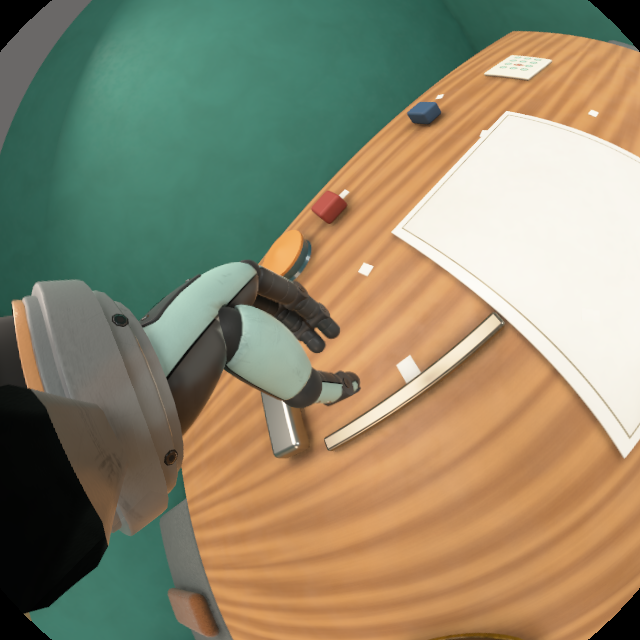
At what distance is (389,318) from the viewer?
272 mm

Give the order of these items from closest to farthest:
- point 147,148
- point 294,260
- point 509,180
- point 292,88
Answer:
1. point 509,180
2. point 294,260
3. point 147,148
4. point 292,88

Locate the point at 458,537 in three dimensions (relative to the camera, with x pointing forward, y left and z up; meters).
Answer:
(0.134, -0.118, -0.185)

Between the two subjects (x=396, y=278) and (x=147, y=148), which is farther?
(x=147, y=148)

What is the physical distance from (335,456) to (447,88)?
0.733m

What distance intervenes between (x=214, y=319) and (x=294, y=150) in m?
2.162

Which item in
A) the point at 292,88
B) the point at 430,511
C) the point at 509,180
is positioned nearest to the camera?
the point at 430,511

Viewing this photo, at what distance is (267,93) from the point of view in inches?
52.26

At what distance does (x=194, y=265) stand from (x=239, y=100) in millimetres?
1449

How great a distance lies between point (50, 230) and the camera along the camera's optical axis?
3.747 feet

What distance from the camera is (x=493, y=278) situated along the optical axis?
202 millimetres

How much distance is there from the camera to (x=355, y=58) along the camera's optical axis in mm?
1276

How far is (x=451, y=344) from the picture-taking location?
0.214m

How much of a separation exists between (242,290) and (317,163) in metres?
2.214

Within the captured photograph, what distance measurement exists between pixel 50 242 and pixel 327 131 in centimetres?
261.3

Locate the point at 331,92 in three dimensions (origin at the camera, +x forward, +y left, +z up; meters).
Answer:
(1.463, -0.094, 1.861)

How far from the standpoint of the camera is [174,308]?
0.210ft

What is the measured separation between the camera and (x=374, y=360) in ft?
0.873

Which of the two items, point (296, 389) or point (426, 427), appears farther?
point (426, 427)

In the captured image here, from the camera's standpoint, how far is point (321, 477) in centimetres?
25.0

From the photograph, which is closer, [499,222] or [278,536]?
[499,222]

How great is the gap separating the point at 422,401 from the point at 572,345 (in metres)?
0.149

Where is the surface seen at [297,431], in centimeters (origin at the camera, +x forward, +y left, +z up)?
(27.4, 2.6, -13.0)
